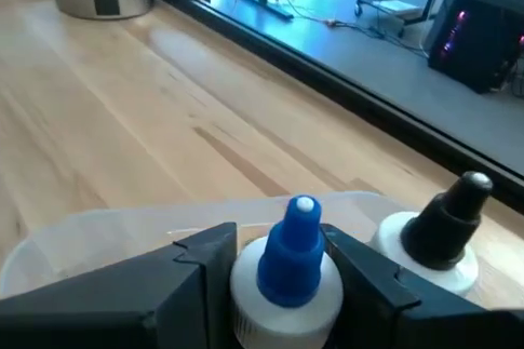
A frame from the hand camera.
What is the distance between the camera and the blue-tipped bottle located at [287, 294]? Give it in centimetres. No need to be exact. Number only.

7

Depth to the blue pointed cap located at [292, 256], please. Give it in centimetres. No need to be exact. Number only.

7

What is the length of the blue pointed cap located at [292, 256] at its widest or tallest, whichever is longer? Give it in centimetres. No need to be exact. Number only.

2

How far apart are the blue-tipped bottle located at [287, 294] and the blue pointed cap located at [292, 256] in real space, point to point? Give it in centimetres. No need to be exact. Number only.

1

